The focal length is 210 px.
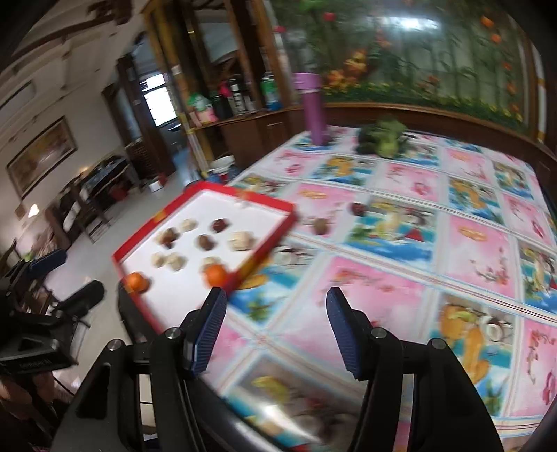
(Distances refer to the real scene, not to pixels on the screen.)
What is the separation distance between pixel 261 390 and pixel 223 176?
1950 millimetres

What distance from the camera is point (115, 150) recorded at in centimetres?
357.1

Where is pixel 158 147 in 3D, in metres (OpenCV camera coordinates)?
(-2.045, -1.524, 3.103)

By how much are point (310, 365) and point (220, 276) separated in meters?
0.144

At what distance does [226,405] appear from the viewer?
152mm

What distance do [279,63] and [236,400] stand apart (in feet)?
5.603

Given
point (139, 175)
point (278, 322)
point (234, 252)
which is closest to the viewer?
point (278, 322)

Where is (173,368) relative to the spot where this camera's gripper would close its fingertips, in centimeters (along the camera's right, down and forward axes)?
(-3.6, 0.8, -7.3)

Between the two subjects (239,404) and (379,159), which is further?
(379,159)

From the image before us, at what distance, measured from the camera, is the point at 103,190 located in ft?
10.065

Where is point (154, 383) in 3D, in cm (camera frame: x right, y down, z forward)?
(-3.8, 4.7, 4.7)

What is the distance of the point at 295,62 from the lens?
1.151 m

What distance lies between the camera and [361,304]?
20.9 cm

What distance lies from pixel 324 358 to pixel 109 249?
277.0 cm

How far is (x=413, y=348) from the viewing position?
0.065 metres

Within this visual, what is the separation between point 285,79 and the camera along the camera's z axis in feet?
4.123

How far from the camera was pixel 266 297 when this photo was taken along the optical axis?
24.8 centimetres

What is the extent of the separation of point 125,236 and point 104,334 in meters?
1.348

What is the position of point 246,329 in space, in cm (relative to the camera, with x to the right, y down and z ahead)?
(-3.2, 10.4, 21.9)

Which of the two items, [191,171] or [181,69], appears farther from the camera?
[191,171]

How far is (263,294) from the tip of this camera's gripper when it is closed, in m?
0.129

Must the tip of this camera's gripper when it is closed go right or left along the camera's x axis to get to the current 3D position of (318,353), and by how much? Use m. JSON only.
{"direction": "right", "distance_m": 0.040}

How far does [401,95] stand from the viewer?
0.936 meters

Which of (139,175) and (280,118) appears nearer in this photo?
(280,118)

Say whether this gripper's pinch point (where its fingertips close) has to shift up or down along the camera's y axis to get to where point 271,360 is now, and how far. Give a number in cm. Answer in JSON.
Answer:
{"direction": "down", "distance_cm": 8.8}

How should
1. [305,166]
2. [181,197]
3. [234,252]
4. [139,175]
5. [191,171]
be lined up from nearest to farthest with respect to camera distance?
[234,252] → [181,197] → [305,166] → [191,171] → [139,175]

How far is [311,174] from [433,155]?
0.328 m
